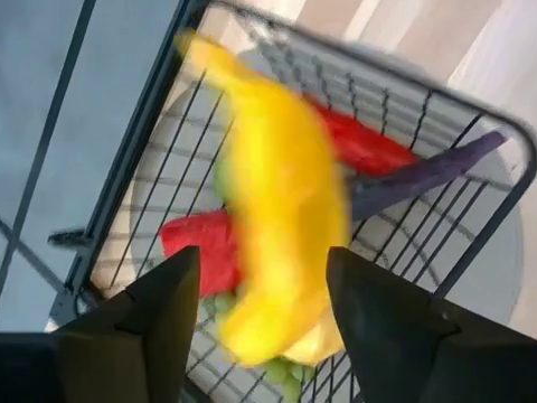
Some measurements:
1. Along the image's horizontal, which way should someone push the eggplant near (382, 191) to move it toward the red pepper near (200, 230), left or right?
left
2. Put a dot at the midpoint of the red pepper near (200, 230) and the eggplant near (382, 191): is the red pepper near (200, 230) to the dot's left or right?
left
